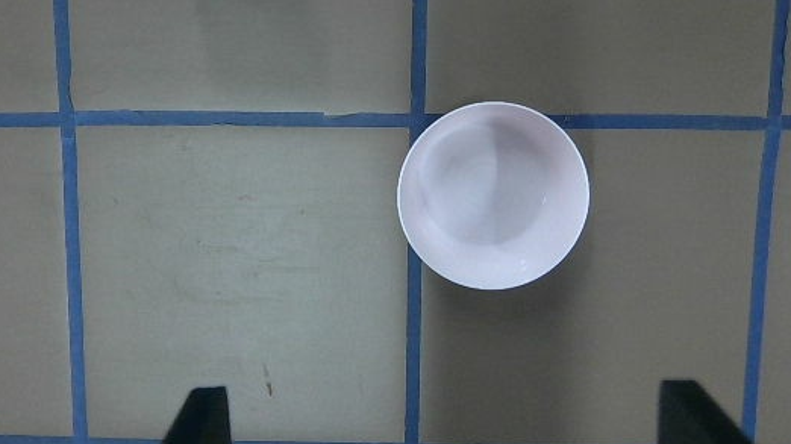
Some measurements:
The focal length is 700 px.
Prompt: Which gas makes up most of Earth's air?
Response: Nitrogen

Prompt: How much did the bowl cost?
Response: The photo can't show what the bowl cost.

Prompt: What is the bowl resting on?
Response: A flat surface with blue tape lines

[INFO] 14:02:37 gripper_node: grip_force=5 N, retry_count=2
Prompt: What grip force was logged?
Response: The logged grip force was 5 N.

Prompt: How far forward along the gripper's pointing direction does the pink bowl at (493, 193) sit relative to the gripper's fingertips? [inches]
Response: 12.7 inches

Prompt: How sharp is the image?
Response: The tape and bowl are fairly clear, but the dark gripper tips at the bottom are blurry.

